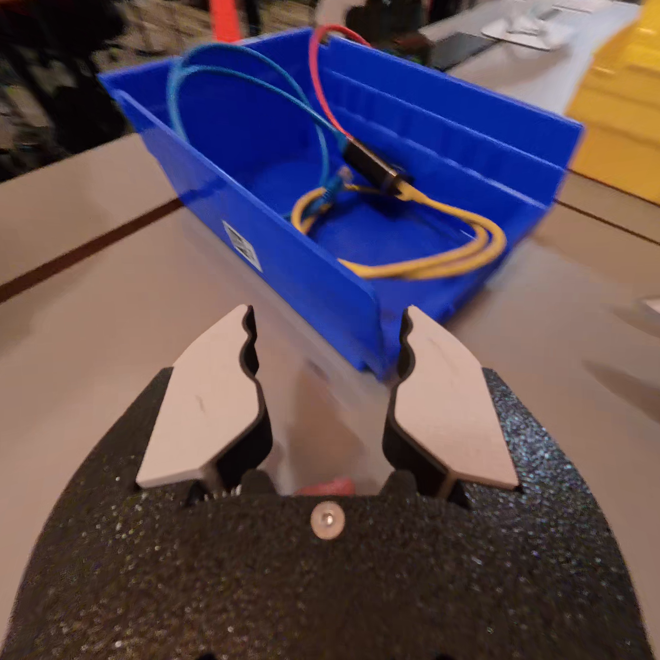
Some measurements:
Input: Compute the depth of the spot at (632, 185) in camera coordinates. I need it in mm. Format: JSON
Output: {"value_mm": 327}
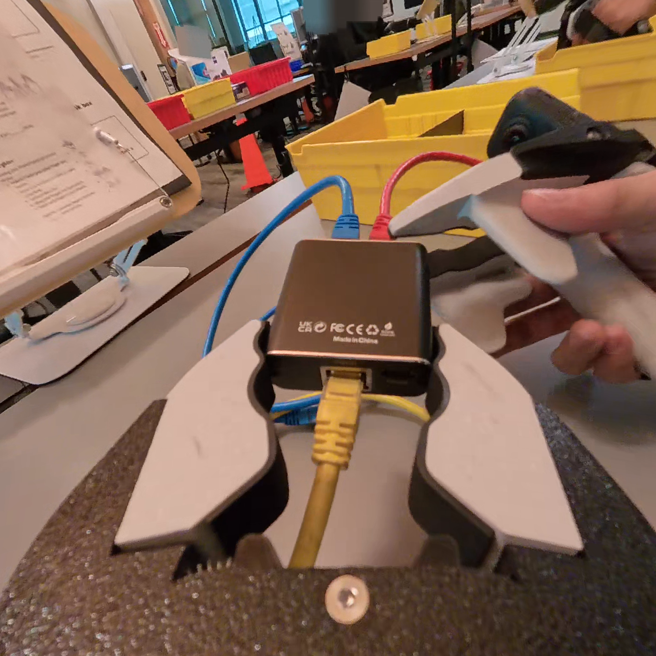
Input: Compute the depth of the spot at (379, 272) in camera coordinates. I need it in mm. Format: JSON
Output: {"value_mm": 124}
